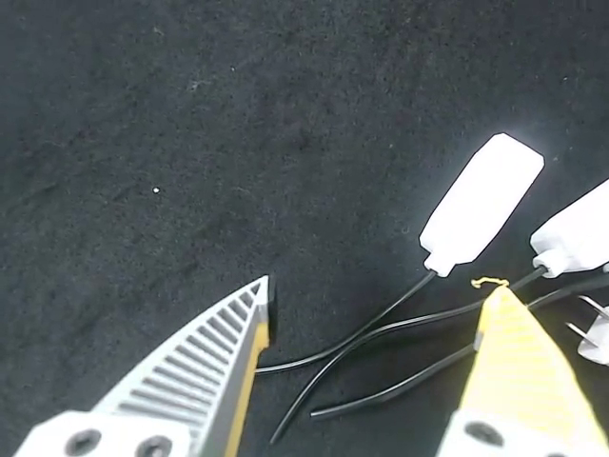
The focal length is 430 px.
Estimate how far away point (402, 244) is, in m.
0.186
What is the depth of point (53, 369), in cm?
18.2
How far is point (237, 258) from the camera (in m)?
0.187
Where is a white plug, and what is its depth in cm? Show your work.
Pixel: (500, 173)
Edge pixels: (431, 269), (521, 144)
Size in the image = √((521 − 431)² + (269 − 144)²) = 154 px
Real size ≈ 5.8 cm
Distance = focal length × real size / size in the image = 430 × 5.8 / 154 = 16.2 cm
